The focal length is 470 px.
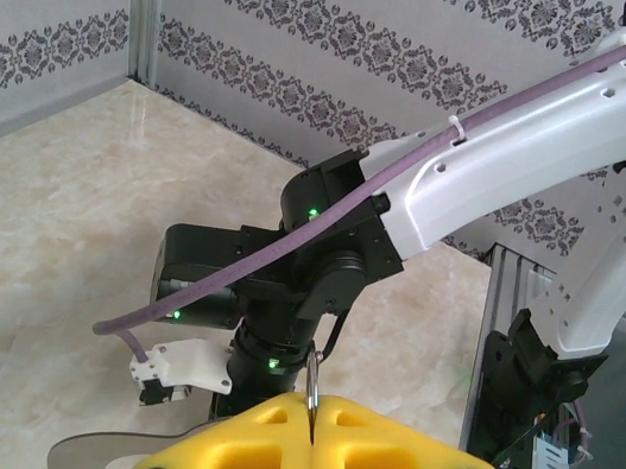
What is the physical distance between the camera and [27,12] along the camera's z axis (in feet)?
2.108

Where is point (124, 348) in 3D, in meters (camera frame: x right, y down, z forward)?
(-0.193, 0.117, 0.471)

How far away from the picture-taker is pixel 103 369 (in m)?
0.448

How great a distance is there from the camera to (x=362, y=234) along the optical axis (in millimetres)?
265

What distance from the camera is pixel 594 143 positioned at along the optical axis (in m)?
0.257

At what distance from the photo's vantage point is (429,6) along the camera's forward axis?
0.662 metres

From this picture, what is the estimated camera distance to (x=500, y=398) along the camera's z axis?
0.532 meters

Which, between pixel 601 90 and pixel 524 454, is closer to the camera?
pixel 601 90

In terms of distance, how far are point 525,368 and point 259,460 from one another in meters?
0.492

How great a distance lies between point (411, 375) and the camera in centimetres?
55.2

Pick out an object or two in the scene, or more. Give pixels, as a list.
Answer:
- keyring (311,385)

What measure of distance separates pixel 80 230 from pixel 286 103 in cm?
42.3

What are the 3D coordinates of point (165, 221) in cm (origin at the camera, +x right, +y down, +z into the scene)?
(-19.5, -1.7, 61.8)

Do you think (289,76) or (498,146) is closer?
(498,146)

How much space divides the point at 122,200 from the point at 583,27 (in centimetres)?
63.9

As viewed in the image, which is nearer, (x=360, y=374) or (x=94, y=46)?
(x=360, y=374)

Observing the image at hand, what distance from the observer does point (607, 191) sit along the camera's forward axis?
14.42 inches

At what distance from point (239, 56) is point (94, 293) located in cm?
50.2
